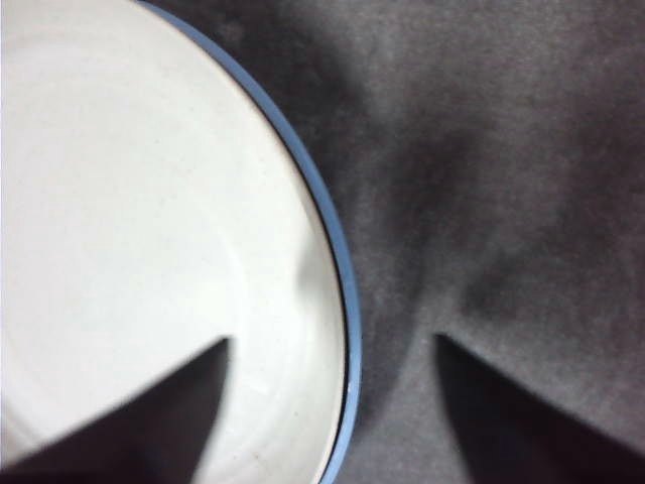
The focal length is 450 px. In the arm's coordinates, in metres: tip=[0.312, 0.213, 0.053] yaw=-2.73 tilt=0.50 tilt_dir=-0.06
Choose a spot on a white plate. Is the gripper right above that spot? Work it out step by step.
White plate: pixel (164, 232)
Going straight down, the gripper lands at: (346, 339)
Offset right in the picture ≈ -0.066 m
Offset up in the picture ≈ 0.027 m
Picture right, in the arm's axes = (cos(yaw), sin(yaw)) = (cos(-2.73), sin(-2.73)) = (-0.916, -0.400)
Picture up, in the arm's axes = (-sin(yaw), cos(yaw)) = (0.400, -0.916)
Move = offset right × picture right + offset up × picture up = -0.066 × (-0.916, -0.400) + 0.027 × (0.400, -0.916) = (0.071, 0.002) m
Goal = tip + move = (0.312, 0.213) + (0.071, 0.002) = (0.383, 0.215) m
Distance to move = √(0.071² + 0.002²) = 0.071 m
Lined up (within 0.02 m)? 0.071 ≥ 0.02, so no
